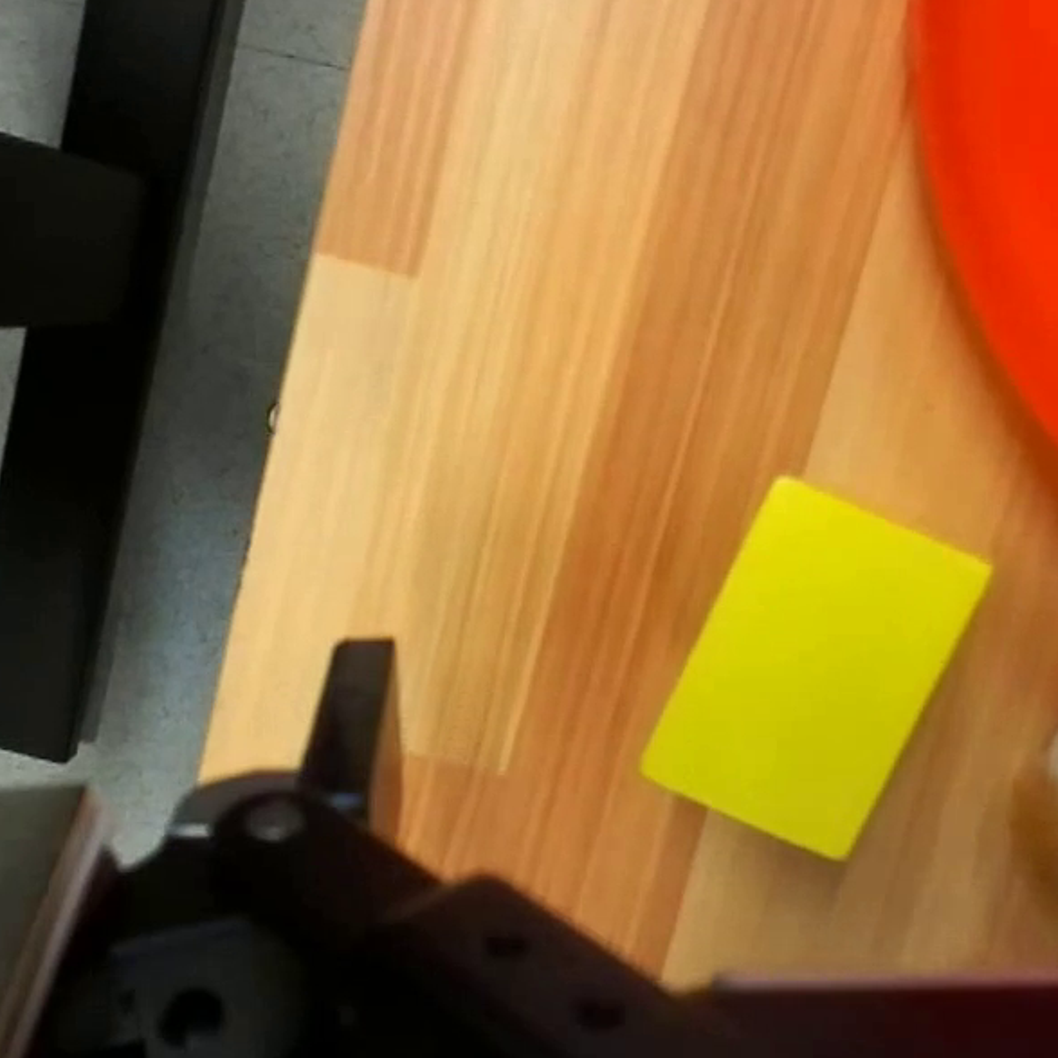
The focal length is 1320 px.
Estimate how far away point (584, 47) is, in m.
0.18
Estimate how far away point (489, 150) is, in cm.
18.8
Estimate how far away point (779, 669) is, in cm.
15.8
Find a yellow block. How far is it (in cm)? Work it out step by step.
Position in the image: (848, 599)
Edges: (741, 820), (885, 521)
Apparent size = sqrt((885 - 741)^2 + (820 - 521)^2) = 332 px
Real size: about 4.0 cm
Distance from the camera = focal length * real size / apparent size = 1320 * 4.0 / 332 = 15.9 cm
